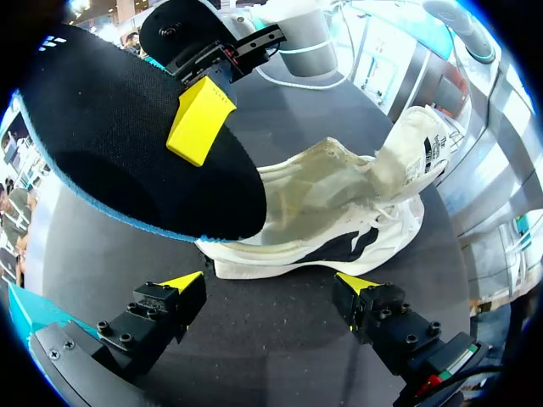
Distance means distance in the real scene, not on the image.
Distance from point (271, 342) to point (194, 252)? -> 13.7 cm
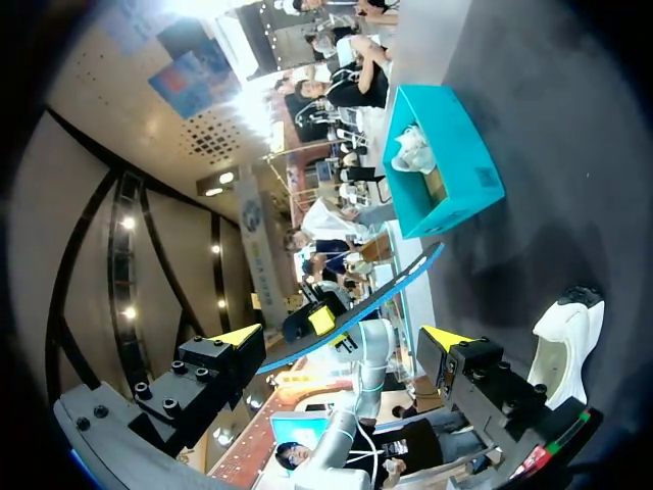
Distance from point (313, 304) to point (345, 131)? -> 503.5 cm
